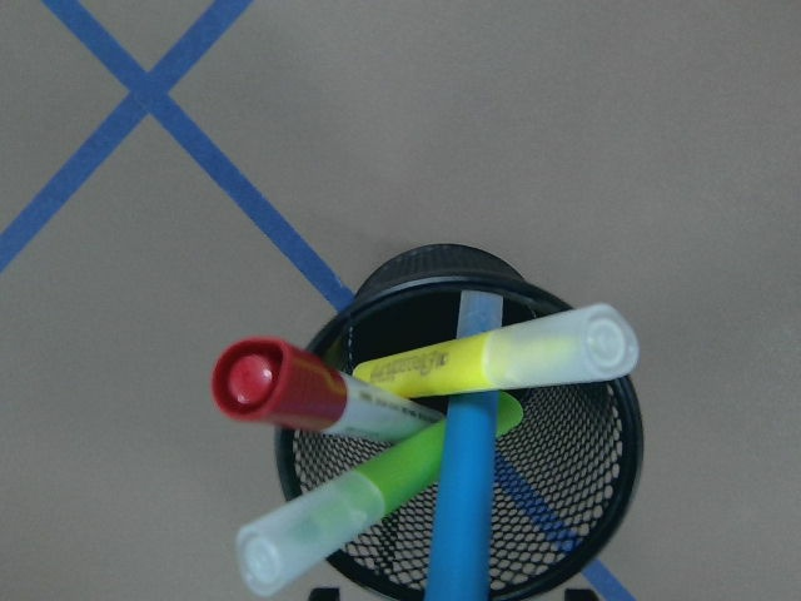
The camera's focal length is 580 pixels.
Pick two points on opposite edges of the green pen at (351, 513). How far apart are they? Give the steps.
Real size ~ 1.4 cm
Edges: (333, 480), (361, 532)
Apparent size = sqrt((361 - 333)**2 + (532 - 480)**2) = 59 px
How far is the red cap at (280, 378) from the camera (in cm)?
10.7
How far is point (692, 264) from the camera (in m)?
0.224
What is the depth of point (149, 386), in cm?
24.4
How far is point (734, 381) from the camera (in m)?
0.232
